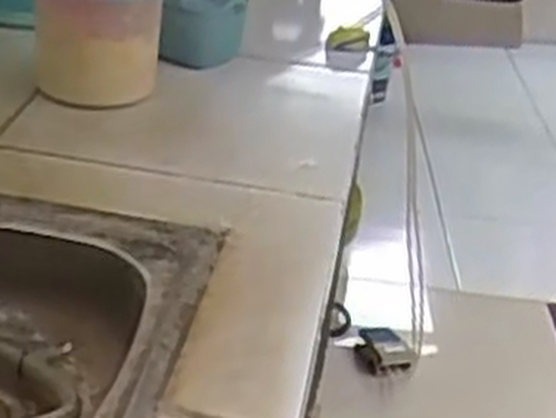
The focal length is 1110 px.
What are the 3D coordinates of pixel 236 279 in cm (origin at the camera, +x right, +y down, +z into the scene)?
(-3.9, 6.5, 102.6)

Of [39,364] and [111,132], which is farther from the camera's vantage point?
[111,132]

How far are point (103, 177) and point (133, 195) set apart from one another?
0.049 m

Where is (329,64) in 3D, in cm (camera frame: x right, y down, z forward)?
(6.8, -19.8, 154.7)

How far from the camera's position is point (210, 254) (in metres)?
1.050

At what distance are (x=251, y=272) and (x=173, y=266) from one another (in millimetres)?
73

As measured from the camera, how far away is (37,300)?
3.563 feet

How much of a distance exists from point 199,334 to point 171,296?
0.195 ft

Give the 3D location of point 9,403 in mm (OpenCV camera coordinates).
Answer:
(-247, 180, 1002)

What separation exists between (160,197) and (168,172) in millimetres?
56

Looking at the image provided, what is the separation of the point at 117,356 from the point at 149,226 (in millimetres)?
135

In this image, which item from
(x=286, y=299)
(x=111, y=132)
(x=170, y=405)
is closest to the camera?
(x=170, y=405)

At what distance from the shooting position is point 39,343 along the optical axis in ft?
3.568

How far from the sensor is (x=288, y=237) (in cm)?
110.4

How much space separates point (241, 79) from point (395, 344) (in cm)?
107.3

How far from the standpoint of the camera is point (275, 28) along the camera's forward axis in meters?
1.993

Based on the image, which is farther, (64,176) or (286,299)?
(64,176)

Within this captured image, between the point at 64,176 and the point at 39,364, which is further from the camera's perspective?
the point at 64,176

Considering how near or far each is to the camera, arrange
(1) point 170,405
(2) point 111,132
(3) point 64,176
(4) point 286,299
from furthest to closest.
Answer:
(2) point 111,132 → (3) point 64,176 → (4) point 286,299 → (1) point 170,405

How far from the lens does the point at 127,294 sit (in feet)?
3.399

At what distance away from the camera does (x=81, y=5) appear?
4.166 feet

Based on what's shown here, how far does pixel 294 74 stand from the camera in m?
1.476

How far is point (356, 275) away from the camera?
2633mm
